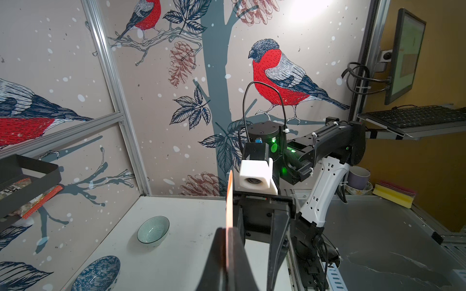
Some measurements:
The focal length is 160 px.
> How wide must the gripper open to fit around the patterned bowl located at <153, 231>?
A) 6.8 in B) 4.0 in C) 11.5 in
B
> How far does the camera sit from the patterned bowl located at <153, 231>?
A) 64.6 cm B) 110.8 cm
A
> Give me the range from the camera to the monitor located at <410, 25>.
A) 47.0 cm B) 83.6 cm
A
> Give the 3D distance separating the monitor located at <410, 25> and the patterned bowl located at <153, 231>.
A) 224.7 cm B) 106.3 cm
B
